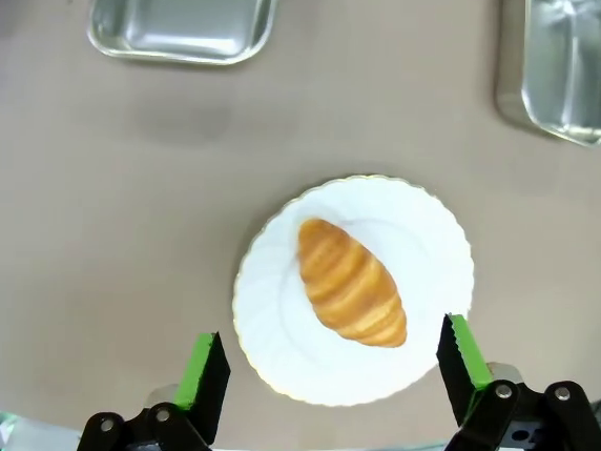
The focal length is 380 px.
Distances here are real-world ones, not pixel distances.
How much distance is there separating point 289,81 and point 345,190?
99 mm

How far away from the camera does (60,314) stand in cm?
30.0

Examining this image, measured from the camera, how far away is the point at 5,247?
278 mm

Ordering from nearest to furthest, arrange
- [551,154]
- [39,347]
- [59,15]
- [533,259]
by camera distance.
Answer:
[59,15] < [39,347] < [551,154] < [533,259]

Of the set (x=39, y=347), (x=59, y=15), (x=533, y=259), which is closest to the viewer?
(x=59, y=15)

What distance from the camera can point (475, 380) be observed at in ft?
0.332

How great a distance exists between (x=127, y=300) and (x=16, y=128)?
0.184 meters

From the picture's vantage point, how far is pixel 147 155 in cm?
28.5

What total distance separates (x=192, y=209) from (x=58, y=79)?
0.540ft

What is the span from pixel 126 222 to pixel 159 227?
2.9 centimetres

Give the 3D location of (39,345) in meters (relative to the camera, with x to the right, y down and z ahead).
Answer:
(-0.259, 0.118, 0.302)

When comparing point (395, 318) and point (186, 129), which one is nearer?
point (186, 129)

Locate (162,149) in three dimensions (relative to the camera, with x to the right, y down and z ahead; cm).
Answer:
(-11.0, -6.0, 28.6)

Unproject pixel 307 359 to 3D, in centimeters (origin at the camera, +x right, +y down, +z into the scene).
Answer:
(0.6, 12.3, 33.8)

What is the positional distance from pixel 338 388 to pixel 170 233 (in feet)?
0.707

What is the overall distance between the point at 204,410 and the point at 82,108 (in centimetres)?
26.9

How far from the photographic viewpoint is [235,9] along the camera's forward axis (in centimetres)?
26.8

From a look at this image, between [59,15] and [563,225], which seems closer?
[59,15]

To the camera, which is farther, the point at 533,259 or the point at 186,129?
the point at 533,259

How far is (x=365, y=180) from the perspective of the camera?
303 mm

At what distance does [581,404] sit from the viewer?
7.9 cm

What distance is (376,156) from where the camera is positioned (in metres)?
0.314

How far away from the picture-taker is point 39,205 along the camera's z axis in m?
0.277
